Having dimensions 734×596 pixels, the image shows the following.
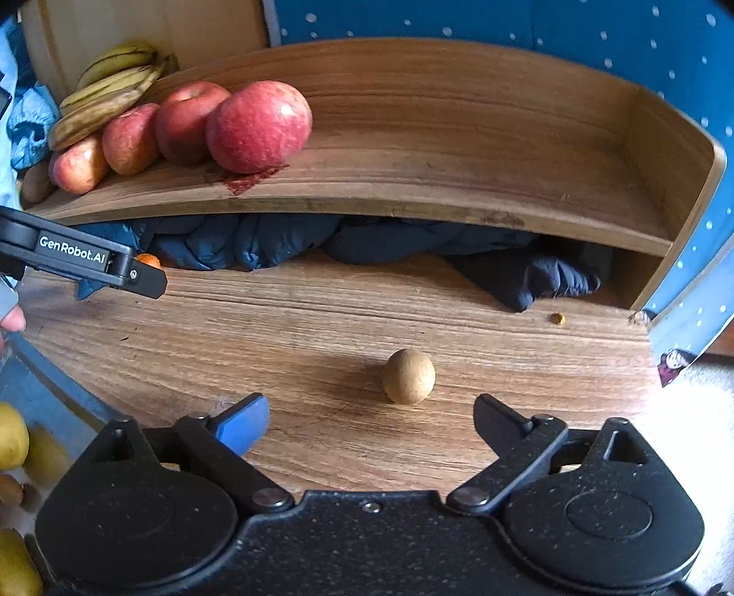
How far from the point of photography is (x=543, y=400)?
0.560 ft

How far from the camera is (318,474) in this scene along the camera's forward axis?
0.16m

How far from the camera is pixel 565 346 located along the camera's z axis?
189mm

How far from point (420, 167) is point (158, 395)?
217 millimetres

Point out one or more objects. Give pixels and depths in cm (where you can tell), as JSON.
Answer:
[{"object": "metal tray", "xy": [60, 394]}, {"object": "small round brown fruit", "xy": [408, 376], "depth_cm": 16.3}, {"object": "tangerine", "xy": [148, 259]}]

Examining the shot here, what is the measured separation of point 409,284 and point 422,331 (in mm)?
37

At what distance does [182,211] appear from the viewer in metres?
0.20

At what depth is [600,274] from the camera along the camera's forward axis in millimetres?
190

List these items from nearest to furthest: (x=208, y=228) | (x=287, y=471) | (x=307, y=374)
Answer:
(x=287, y=471), (x=307, y=374), (x=208, y=228)

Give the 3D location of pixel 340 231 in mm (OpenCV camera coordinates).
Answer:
(-20, -56, 219)

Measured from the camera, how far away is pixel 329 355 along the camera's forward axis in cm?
19.8

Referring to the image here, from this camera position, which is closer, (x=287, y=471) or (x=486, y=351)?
(x=287, y=471)

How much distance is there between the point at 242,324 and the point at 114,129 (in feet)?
0.66

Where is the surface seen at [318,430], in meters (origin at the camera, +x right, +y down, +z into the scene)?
(-0.027, 0.059, 0.172)

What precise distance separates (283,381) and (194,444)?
11.9cm

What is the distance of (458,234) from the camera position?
0.20m

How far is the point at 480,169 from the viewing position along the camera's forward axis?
0.609 ft

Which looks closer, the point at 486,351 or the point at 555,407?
the point at 555,407
